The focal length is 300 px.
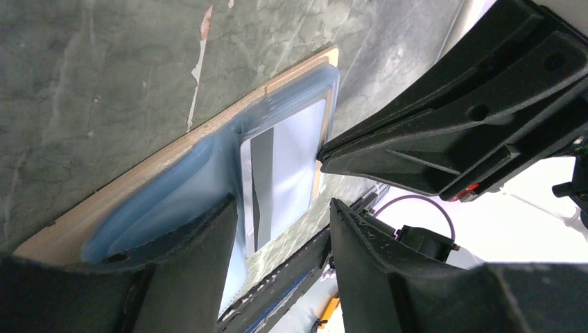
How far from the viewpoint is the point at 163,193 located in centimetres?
10.5

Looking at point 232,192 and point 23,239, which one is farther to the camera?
point 232,192

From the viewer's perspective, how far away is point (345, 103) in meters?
0.23

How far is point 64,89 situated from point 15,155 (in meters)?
0.02

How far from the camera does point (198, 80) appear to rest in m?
0.10

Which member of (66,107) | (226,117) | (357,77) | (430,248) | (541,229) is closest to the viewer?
(66,107)

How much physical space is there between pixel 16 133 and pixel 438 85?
0.539ft

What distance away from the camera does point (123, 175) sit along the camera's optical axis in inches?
3.67

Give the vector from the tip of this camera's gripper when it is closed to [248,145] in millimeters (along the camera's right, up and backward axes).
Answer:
(-12, 27, 28)

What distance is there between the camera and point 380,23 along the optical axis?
0.692 feet

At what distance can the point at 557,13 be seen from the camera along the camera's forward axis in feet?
0.46

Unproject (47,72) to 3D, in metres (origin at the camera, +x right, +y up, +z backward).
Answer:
(-0.054, 0.021, -0.065)

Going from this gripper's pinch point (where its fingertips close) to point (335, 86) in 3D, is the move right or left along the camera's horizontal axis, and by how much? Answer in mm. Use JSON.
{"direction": "right", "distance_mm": 28}

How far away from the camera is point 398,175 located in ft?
0.60

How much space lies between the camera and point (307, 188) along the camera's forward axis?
185 mm

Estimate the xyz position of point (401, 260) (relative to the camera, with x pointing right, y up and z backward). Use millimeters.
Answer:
(27, -23, -74)

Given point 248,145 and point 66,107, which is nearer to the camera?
point 66,107

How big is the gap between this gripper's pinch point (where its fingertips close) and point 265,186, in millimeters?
11

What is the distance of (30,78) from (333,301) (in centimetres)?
87.7

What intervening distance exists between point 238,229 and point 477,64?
0.14m

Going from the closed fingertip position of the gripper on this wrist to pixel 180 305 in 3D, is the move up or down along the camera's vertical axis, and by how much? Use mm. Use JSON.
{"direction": "down", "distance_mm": 19}

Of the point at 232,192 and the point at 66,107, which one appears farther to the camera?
the point at 232,192

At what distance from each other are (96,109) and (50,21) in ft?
0.07

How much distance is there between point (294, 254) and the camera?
1.020ft

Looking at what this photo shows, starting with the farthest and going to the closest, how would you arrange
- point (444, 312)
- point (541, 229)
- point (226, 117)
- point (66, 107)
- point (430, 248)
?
point (541, 229), point (430, 248), point (226, 117), point (66, 107), point (444, 312)

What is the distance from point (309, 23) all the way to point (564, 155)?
188 mm

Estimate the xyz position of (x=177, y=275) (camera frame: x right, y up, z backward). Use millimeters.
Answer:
(-29, -27, -76)
